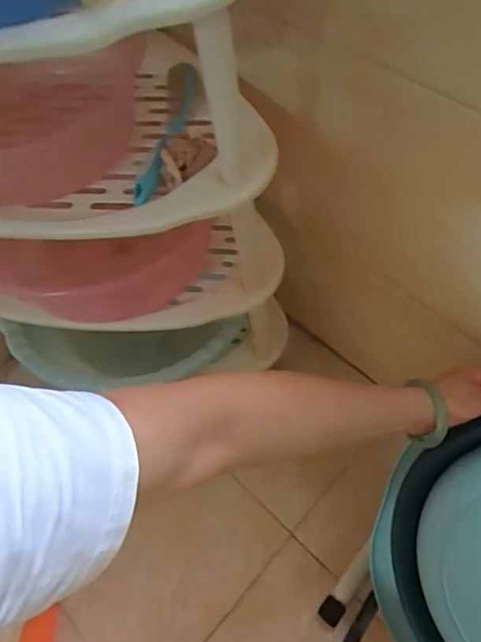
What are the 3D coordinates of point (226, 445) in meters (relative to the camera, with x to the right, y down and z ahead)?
(-0.009, 0.087, 0.384)

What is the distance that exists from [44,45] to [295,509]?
708 millimetres

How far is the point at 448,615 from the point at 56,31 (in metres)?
0.616

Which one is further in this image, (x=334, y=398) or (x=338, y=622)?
(x=338, y=622)

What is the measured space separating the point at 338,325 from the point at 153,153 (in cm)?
44.1

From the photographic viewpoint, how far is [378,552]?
65.6cm

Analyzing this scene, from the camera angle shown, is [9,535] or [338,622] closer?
[9,535]

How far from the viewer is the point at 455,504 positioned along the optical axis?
1.802 feet

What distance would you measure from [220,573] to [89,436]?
0.620 metres

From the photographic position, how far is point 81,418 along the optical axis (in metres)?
0.276

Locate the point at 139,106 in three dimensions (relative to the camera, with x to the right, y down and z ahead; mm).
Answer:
(-118, -254, 625)

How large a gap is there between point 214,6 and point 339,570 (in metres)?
0.758

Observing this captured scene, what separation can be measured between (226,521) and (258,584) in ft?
0.316

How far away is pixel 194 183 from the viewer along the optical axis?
521mm

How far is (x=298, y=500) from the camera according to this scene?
2.747 feet

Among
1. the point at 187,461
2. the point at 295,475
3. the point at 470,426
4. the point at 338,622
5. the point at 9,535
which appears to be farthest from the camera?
the point at 295,475

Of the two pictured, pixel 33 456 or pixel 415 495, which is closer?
pixel 33 456

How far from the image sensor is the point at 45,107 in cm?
65.5

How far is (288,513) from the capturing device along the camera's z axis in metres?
0.831

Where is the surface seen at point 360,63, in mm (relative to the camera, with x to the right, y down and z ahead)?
(120, -256, 512)

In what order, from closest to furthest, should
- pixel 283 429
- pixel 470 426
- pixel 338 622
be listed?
pixel 283 429, pixel 470 426, pixel 338 622

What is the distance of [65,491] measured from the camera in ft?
0.827

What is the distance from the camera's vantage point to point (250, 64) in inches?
23.00
